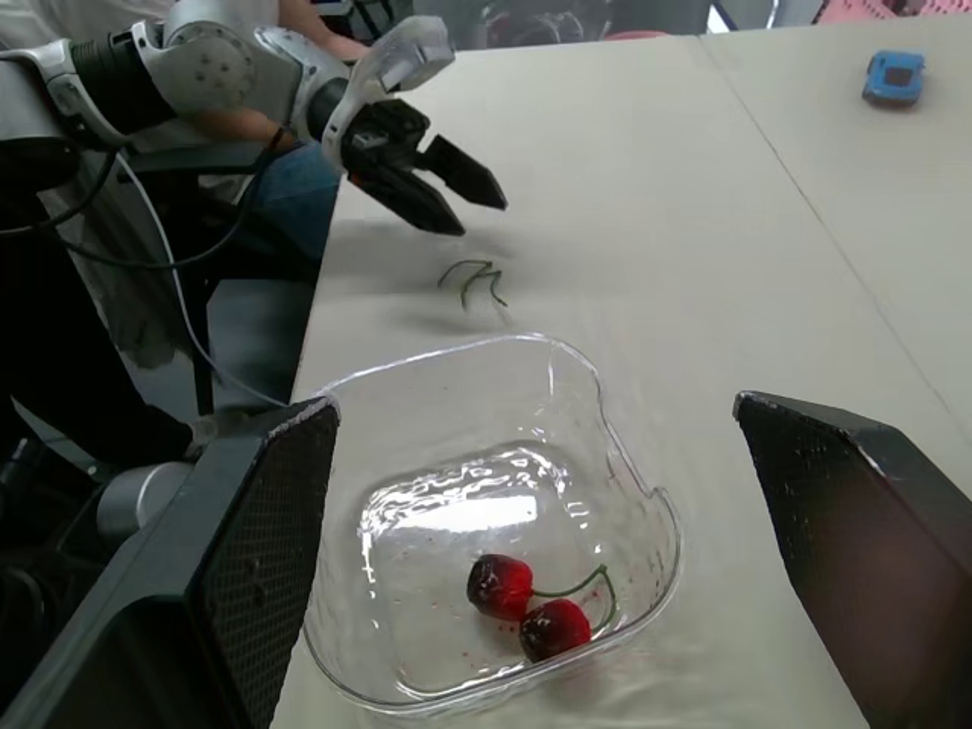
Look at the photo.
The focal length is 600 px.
1. Before I do anything, I need to know how wide the red cherry at (501, 580) is.
Measured across, the red cherry at (501, 580) comes to 29 mm.
